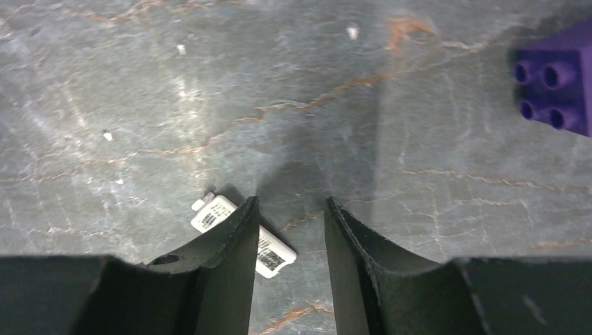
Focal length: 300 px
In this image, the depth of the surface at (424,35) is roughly 4.8 in.
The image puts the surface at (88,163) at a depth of 6.0 in.
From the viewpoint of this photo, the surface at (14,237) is 6.7 in away.
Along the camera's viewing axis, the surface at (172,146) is 5.7 in out.
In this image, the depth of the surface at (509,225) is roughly 6.0 in.
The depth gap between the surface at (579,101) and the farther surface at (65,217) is 2.5 in.
